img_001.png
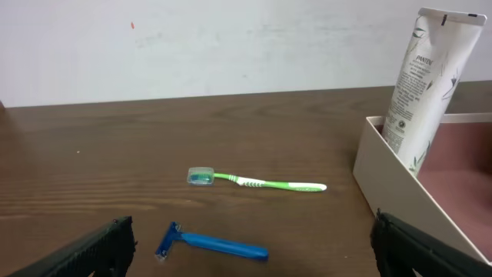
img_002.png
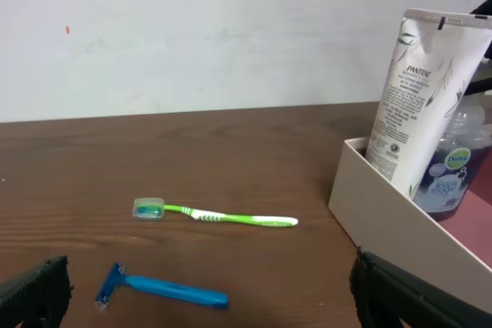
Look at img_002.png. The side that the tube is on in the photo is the right.
